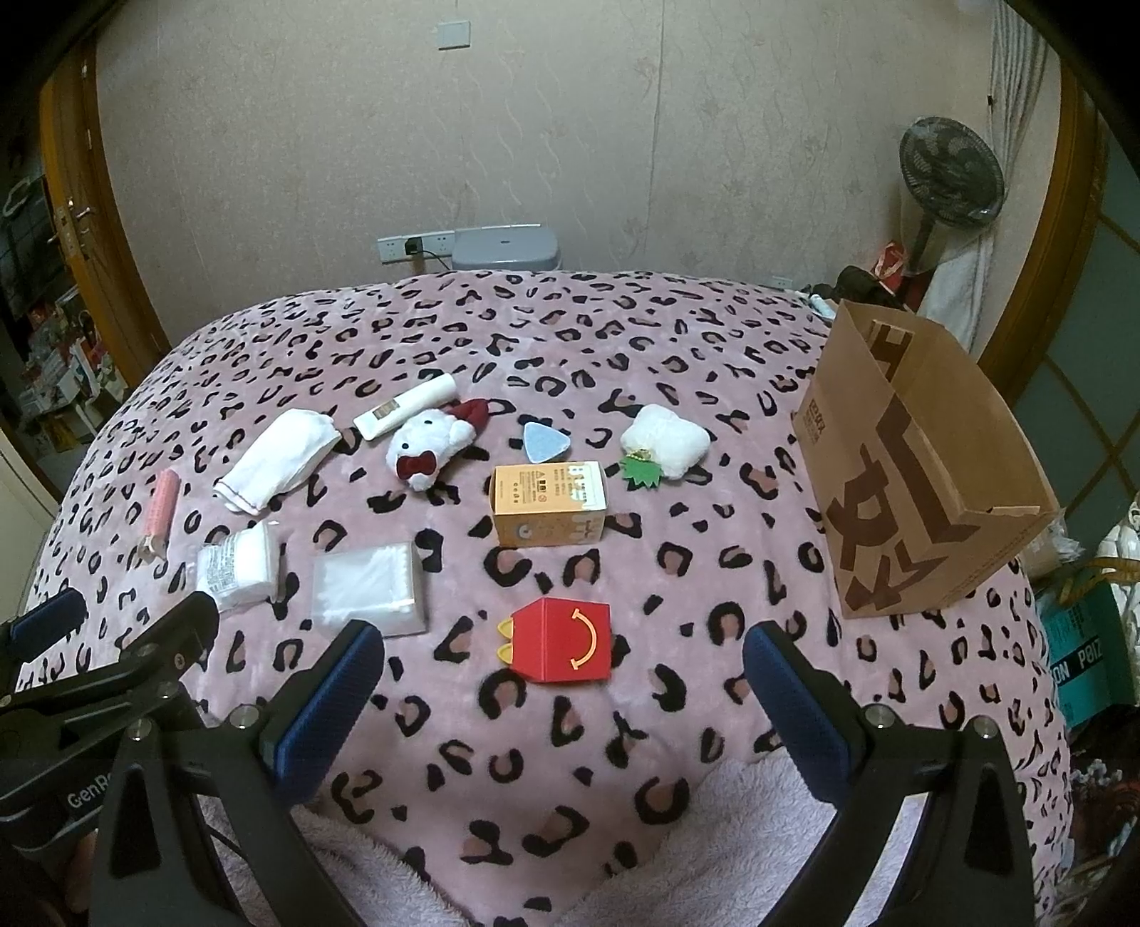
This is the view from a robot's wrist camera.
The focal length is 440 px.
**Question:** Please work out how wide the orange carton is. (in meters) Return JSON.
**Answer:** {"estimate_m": 0.081}

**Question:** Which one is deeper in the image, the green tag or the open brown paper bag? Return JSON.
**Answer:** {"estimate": "green tag"}

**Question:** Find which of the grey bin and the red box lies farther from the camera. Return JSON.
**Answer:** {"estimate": "grey bin"}

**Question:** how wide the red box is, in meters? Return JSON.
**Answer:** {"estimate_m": 0.067}

